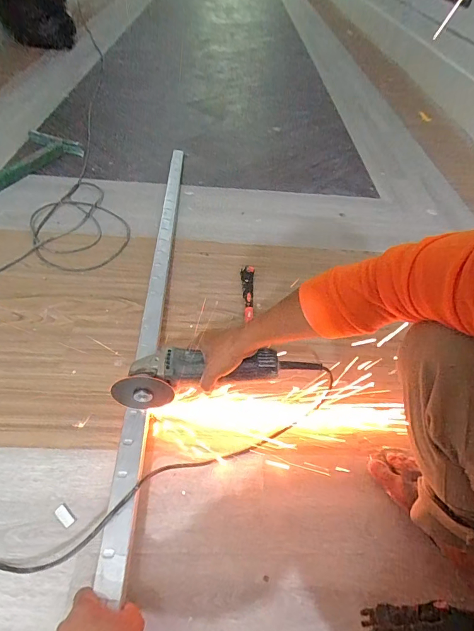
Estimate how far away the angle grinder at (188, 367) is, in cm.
61.5
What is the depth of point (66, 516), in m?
0.566
